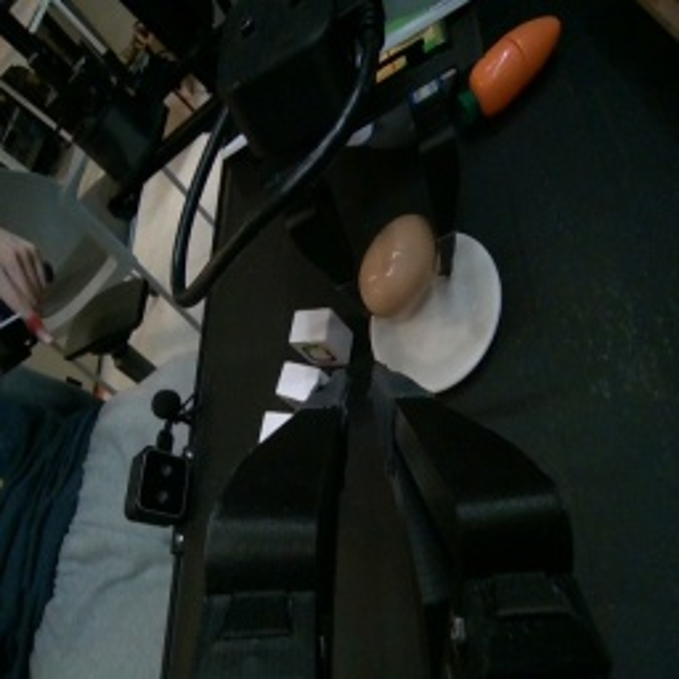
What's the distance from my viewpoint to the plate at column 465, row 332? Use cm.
Close to 28.7 cm.

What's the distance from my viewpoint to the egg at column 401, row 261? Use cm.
Close to 25.3 cm.

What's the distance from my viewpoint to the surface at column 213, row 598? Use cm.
Close to 7.0 cm.

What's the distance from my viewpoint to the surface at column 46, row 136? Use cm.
Close to 381.9 cm.

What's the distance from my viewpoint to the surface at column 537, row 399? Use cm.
Close to 25.2 cm.

